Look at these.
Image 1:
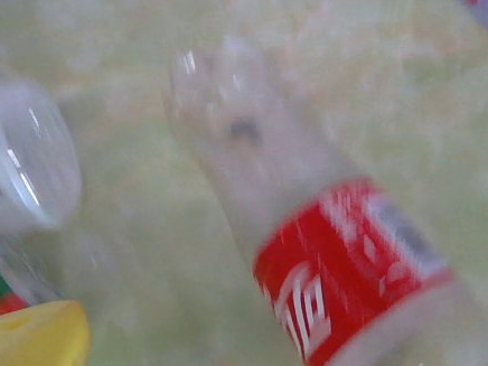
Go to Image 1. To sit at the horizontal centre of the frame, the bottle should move left.
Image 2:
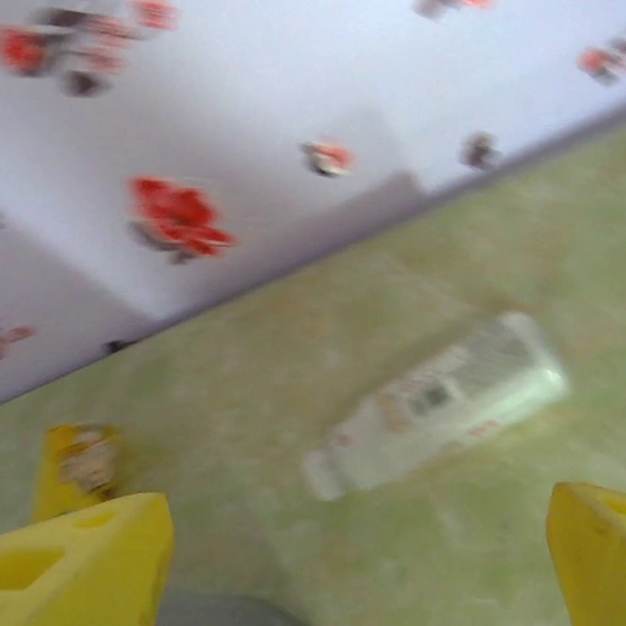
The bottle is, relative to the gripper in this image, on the right.
